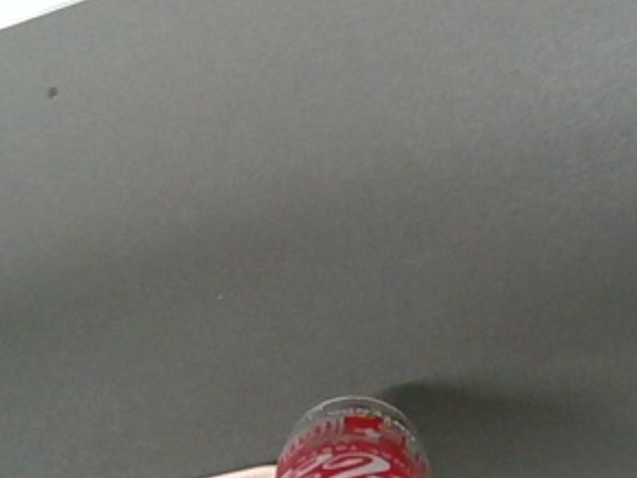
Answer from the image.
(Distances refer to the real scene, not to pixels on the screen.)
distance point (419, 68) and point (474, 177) I'd say 1.9 inches.
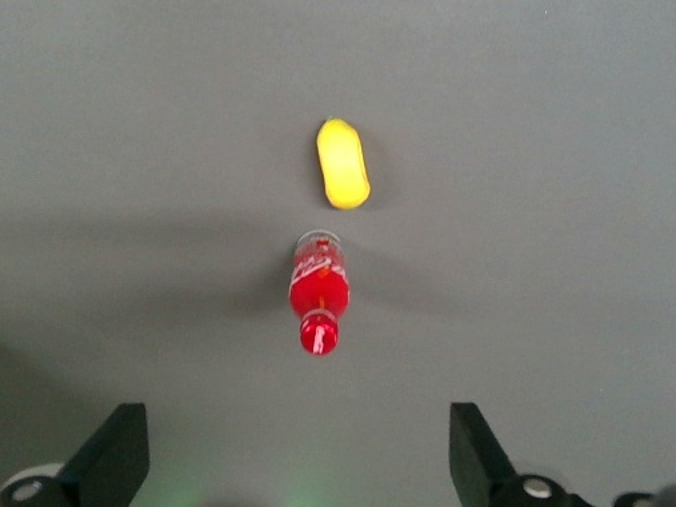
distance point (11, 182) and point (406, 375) I'd say 18.3 inches.
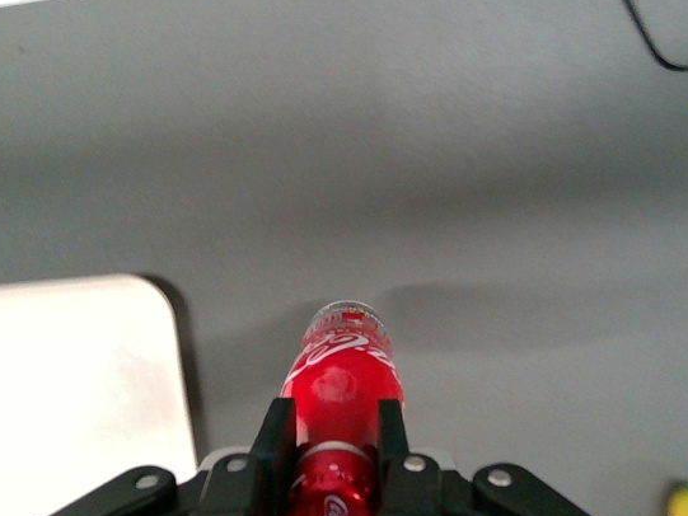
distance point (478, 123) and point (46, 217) I'd say 12.8 inches.
